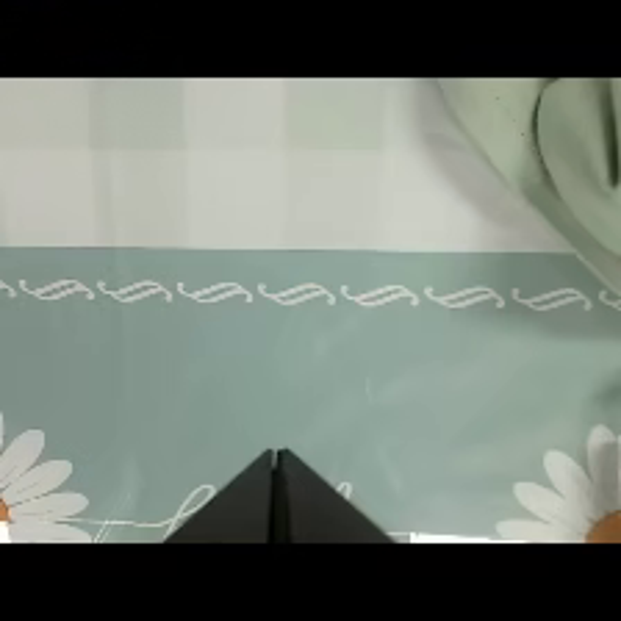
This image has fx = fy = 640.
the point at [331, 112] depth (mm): 254
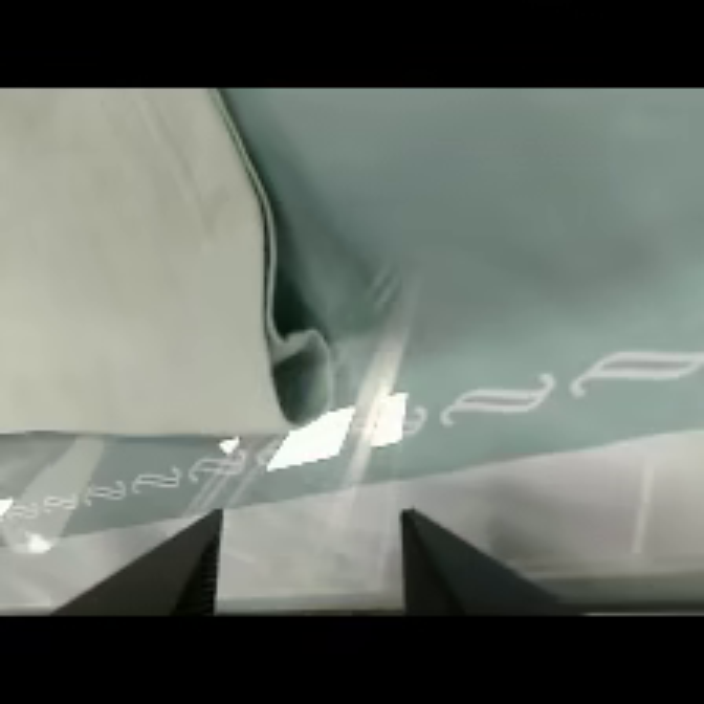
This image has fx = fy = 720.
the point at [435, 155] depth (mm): 155
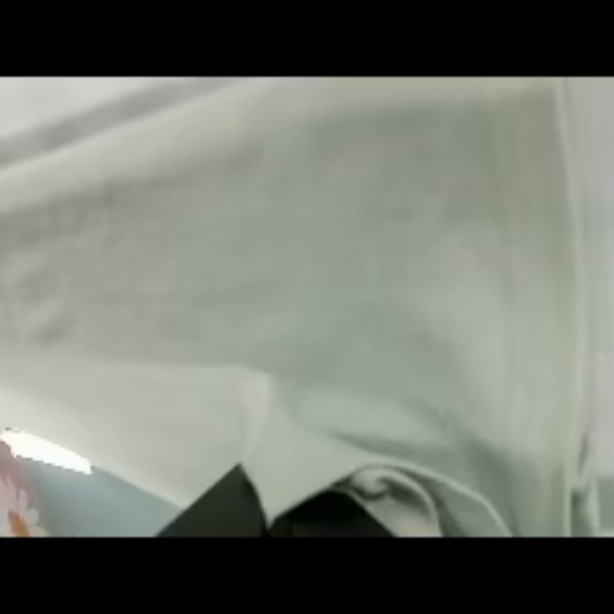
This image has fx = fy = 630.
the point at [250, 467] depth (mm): 173
